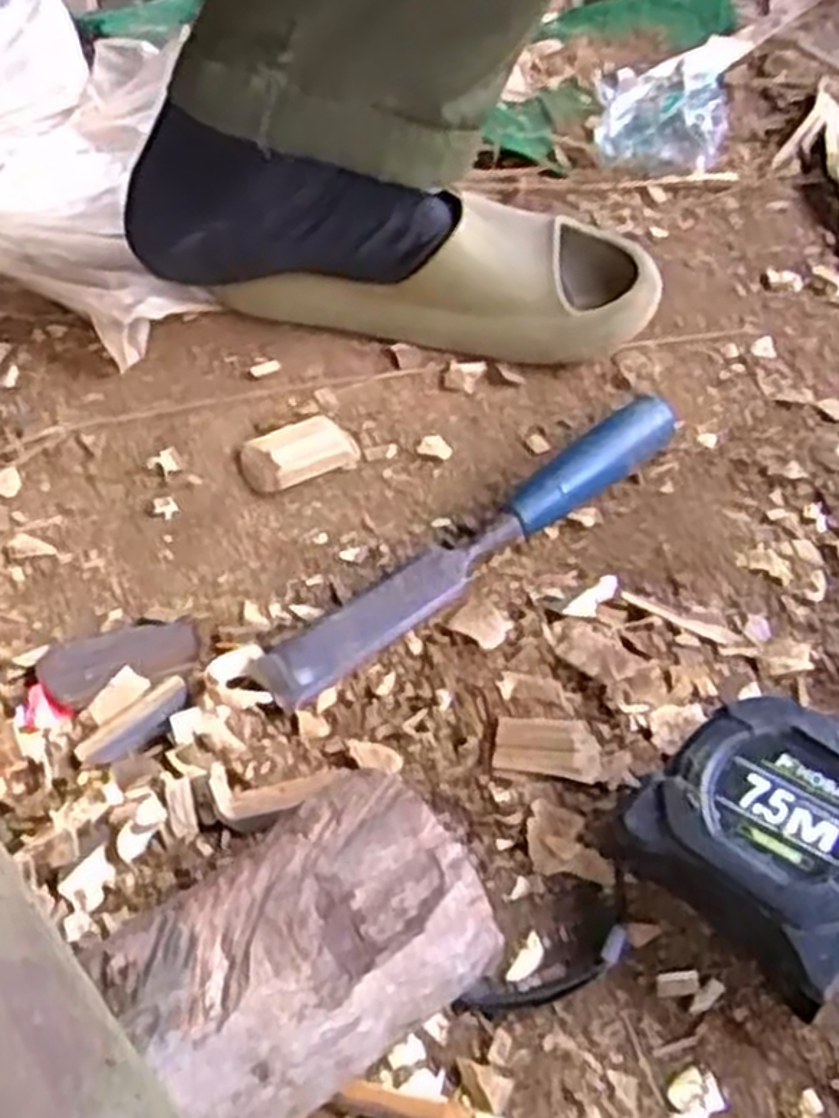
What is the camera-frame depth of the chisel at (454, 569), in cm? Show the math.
Edge pixels: (267, 693), (675, 414)
True size across the view ≈ 21.0 cm
Size in the image = √((675 − 267)² + (693 − 414)²) = 494 px
Focal length ≈ 1140 px
Depth = focal length × true size / size in the image = 1140 × 21.0 / 494 = 48.5 cm
